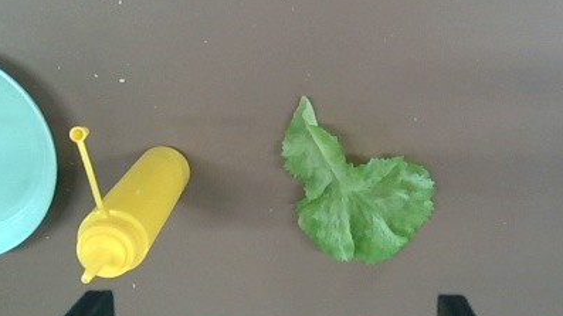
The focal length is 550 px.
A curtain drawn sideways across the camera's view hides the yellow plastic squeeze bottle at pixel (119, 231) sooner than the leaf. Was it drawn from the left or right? Left.
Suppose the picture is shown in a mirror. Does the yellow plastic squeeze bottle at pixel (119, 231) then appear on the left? No.
